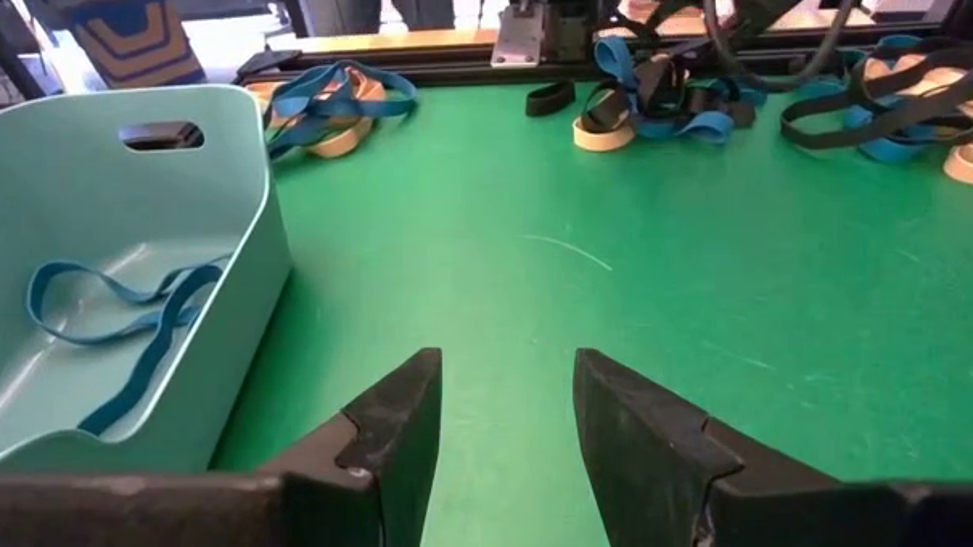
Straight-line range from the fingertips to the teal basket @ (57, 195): 38.2cm.
